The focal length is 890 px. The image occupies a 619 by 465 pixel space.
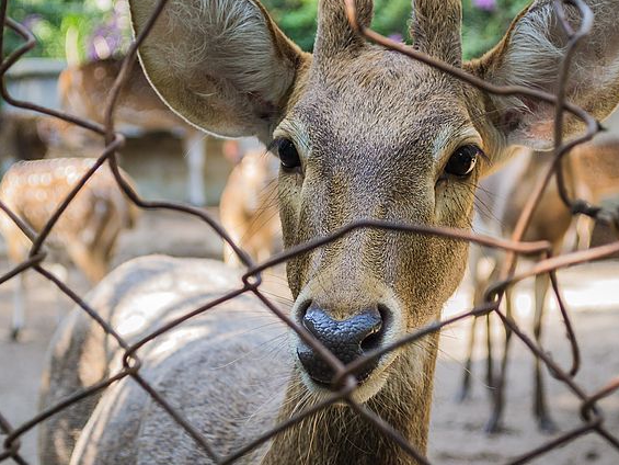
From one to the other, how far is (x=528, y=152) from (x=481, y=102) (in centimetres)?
460

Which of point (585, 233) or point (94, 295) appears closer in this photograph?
point (94, 295)

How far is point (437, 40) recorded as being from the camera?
2.11 m

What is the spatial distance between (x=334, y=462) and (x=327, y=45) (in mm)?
953

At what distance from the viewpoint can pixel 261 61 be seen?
7.21ft

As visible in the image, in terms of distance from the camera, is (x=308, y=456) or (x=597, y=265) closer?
(x=308, y=456)

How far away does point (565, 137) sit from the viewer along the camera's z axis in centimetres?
262

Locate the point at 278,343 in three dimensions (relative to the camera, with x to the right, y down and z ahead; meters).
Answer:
(-0.09, 0.33, 2.59)

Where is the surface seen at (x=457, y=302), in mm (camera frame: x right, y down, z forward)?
(1667, 785, 9992)

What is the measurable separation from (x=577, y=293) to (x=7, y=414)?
6626 millimetres

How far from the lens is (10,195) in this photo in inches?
308

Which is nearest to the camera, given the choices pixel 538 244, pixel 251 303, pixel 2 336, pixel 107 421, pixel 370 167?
pixel 538 244

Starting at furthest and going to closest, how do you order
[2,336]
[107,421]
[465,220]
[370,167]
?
1. [2,336]
2. [107,421]
3. [465,220]
4. [370,167]

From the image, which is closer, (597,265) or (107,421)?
(107,421)

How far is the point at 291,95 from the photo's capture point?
7.33 ft

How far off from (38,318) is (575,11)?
786cm

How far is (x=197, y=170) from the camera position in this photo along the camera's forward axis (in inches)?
519

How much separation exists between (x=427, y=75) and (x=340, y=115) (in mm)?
262

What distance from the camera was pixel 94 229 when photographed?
7577 mm

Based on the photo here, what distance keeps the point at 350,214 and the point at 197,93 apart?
65 cm

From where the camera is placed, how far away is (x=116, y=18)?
1794 cm

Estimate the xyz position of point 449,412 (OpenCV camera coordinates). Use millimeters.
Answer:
(1056, 1357, 6639)

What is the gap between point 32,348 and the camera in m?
7.96
